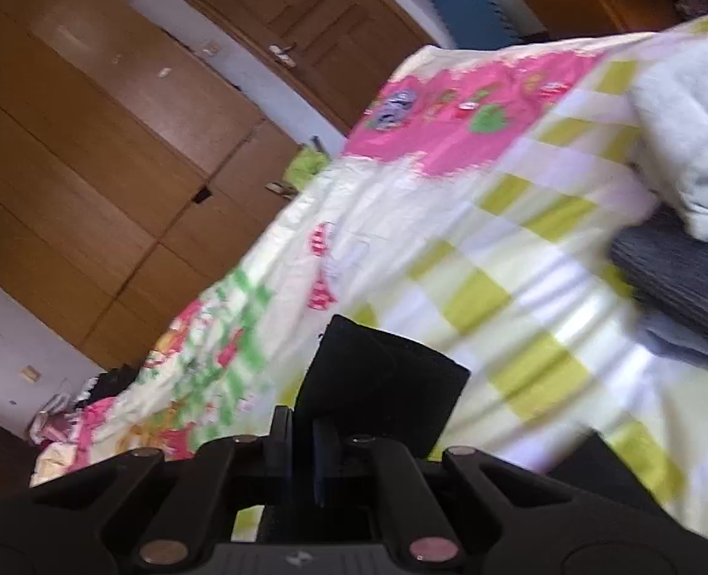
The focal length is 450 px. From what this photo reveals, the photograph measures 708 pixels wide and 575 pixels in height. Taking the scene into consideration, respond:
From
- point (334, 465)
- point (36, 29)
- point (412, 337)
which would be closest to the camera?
point (334, 465)

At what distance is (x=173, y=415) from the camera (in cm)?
78.3

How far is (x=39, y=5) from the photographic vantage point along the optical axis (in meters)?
1.541

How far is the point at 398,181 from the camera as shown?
712mm

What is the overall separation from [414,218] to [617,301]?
0.344 meters

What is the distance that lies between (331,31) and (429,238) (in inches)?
90.47

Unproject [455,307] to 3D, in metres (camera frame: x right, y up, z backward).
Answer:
(0.091, -0.017, -0.408)

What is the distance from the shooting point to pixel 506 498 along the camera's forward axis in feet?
0.227

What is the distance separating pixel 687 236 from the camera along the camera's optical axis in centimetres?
22.6

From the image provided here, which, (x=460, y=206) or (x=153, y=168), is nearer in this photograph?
(x=460, y=206)

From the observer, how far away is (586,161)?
0.395m

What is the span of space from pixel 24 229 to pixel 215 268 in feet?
3.481

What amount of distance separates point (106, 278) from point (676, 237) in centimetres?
238.6

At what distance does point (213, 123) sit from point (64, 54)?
2.793ft

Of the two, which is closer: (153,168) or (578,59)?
(578,59)

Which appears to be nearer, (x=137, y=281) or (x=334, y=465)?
(x=334, y=465)

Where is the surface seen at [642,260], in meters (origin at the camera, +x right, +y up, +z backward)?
(0.175, 0.017, -0.240)

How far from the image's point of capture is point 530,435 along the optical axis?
10.67 inches

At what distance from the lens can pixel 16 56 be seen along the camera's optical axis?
161.0 centimetres

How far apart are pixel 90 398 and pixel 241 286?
108.7 centimetres

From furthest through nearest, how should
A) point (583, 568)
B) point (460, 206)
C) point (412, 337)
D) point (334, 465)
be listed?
1. point (460, 206)
2. point (412, 337)
3. point (334, 465)
4. point (583, 568)

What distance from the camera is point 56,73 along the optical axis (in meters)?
1.703

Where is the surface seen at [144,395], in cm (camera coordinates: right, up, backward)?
(-52.4, -27.3, -106.5)
